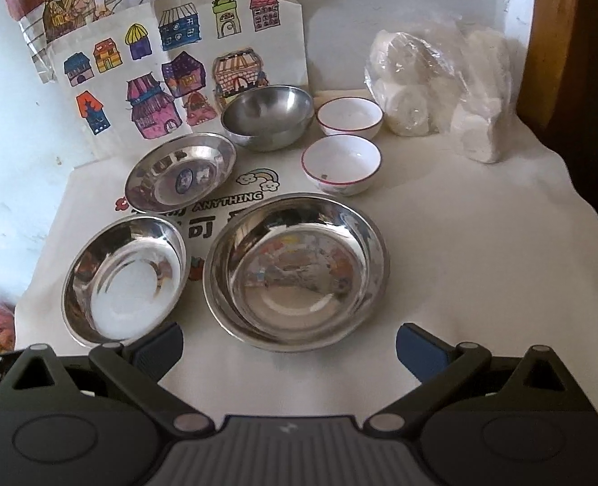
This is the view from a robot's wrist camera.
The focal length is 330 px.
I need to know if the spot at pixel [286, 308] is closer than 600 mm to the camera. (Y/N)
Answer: Y.
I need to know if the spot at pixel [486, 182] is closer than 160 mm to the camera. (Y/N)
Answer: N.
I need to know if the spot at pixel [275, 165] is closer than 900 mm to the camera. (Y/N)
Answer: Y.
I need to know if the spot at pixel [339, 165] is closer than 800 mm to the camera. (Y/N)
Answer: Y.
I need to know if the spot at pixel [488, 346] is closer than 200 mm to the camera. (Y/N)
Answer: N.
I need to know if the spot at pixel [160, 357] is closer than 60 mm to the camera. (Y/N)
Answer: N.
